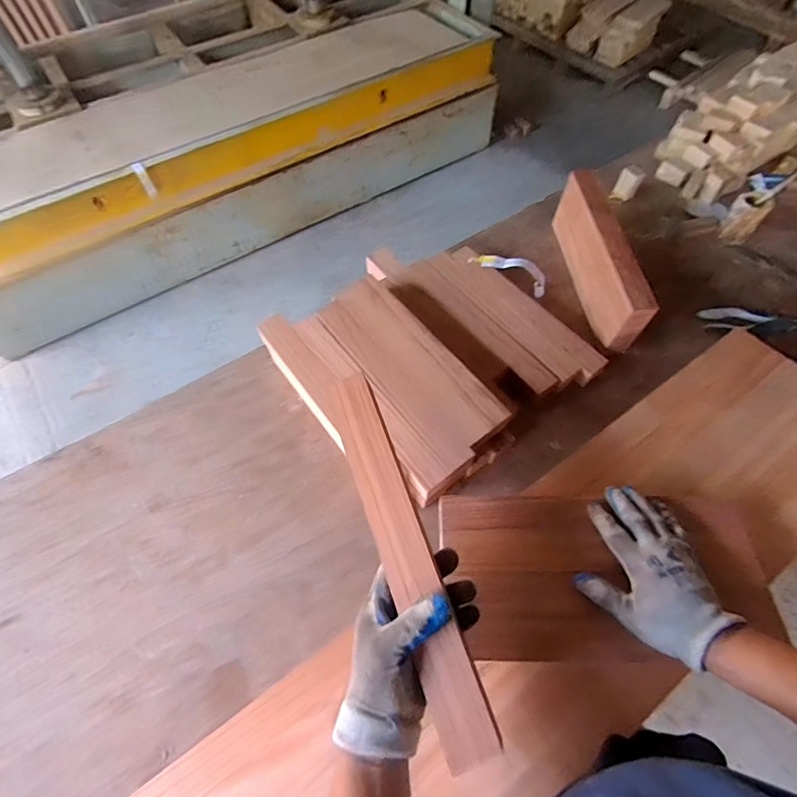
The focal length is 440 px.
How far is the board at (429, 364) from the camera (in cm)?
73.4
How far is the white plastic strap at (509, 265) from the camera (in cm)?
89.1
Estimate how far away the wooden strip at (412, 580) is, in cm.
43.4
